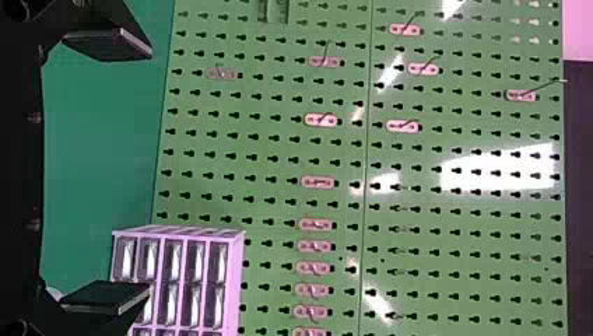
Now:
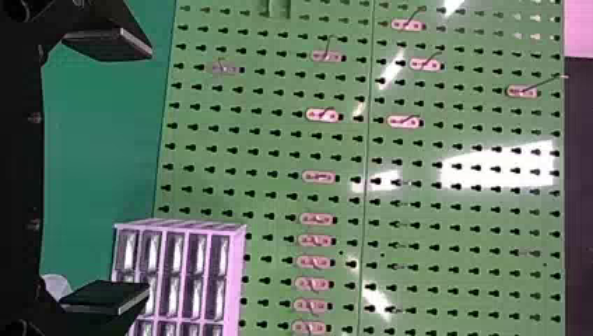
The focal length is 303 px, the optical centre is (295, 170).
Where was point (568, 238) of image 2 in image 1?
[570, 242]
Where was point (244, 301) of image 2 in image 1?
[243, 308]
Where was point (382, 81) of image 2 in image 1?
[380, 86]
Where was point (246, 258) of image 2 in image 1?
[245, 264]
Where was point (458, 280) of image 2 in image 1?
[458, 286]
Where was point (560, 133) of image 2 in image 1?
[559, 137]
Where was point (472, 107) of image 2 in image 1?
[470, 111]
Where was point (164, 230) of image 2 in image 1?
[162, 237]
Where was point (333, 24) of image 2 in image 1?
[331, 29]
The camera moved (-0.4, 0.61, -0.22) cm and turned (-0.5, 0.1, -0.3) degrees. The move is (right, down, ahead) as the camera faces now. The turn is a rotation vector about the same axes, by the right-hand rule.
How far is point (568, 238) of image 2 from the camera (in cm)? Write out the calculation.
Match in image 1: (570, 242)
Lens distortion: small
Without the rotation = (570, 242) rotated by (0.5, -0.1, 0.3) degrees = (568, 241)
Disparity in y = 241 - 238 = 3 px, too small to triangulate
Depth by eye ≈ 80.4 cm
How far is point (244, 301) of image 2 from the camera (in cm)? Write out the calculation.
Match in image 1: (243, 308)
Lens distortion: small
Without the rotation = (243, 308) rotated by (0.5, -0.1, 0.3) degrees = (242, 305)
Disparity in y = 305 - 301 = 4 px, too small to triangulate
Depth by eye ≈ 72.1 cm
